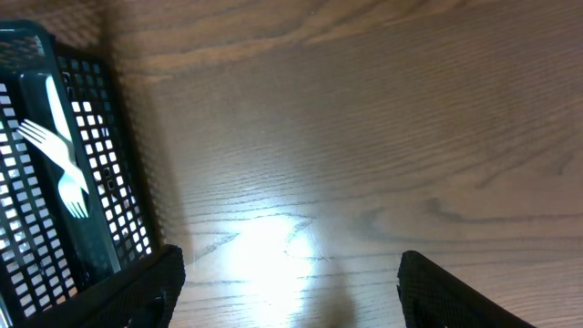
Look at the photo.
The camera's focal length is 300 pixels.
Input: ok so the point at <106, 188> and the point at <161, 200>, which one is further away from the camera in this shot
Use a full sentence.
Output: Depth comparison of the point at <106, 188> and the point at <161, 200>: the farther is the point at <161, 200>.
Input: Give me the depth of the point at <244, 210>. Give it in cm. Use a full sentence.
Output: The point at <244, 210> is at a depth of 33.0 centimetres.
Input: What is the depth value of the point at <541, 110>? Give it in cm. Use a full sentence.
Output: The camera is separated from the point at <541, 110> by 28.6 centimetres.
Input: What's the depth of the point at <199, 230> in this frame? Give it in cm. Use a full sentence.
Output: The estimated depth of the point at <199, 230> from the camera is 33.9 centimetres.
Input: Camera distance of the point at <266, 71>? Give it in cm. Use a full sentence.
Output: In this image, the depth of the point at <266, 71> is roughly 29.7 centimetres.
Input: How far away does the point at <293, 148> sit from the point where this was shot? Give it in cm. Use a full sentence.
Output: Looking through the camera, the point at <293, 148> is about 31.1 centimetres away.
